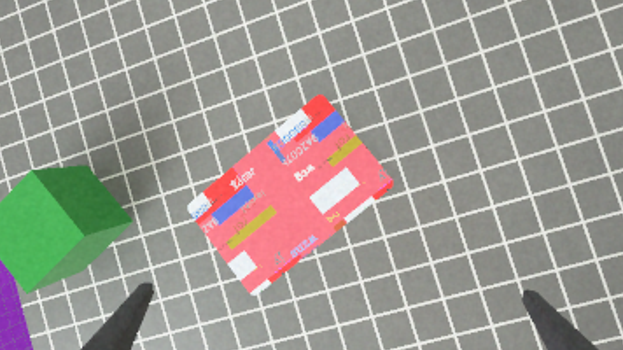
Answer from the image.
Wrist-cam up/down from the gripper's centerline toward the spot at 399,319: Down.
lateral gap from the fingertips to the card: 1.8 centimeters left.
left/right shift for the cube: 11.8 centimeters left.
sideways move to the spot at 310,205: 0.8 centimeters left.
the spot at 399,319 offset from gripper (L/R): 3.1 centimeters right.
